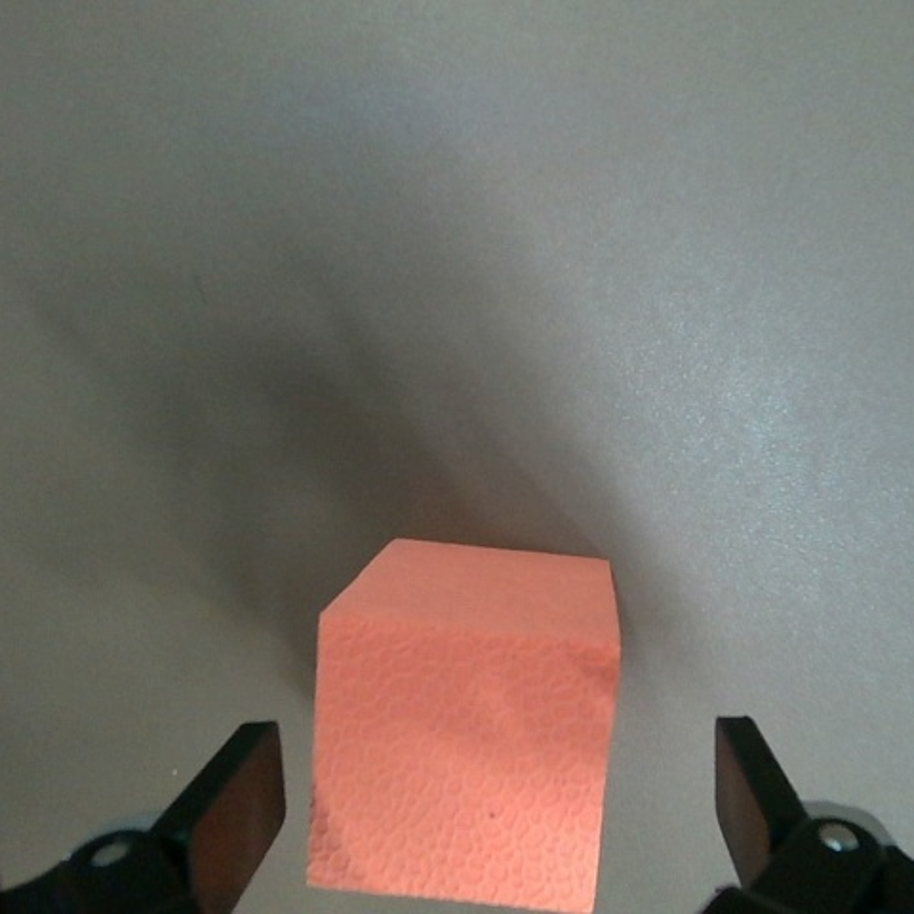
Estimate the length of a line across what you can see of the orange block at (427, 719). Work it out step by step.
Real size ≈ 5.5 cm
Edges: (317, 709), (609, 738)
Size in the image = √((609 - 317)² + (738 - 709)²) = 293 px
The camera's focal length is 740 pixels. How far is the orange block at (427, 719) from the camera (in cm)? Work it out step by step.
Depth = focal length × real size / size in the image = 740 × 5.5 / 293 = 13.9 cm
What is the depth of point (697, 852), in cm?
20.9
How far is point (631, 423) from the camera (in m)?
0.193
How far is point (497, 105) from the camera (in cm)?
18.3
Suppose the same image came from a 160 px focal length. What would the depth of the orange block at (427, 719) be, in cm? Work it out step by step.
Depth = focal length × real size / size in the image = 160 × 5.5 / 293 = 3.0 cm
